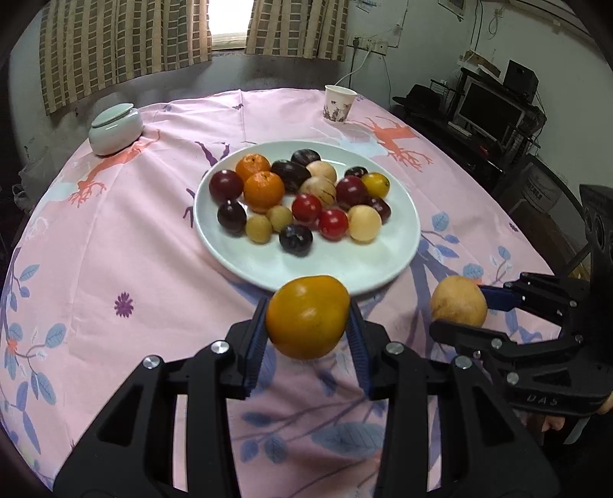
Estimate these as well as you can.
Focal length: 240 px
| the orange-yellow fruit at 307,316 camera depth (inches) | 3.7 |
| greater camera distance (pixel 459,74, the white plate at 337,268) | pixel 459,74 |
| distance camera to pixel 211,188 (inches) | 9.4 |
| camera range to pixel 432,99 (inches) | 38.3 |
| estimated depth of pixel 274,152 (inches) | 12.7 |
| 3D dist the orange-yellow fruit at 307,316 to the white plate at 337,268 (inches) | 5.4 |
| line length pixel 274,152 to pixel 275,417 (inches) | 12.6 |
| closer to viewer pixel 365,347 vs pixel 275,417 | pixel 365,347 |
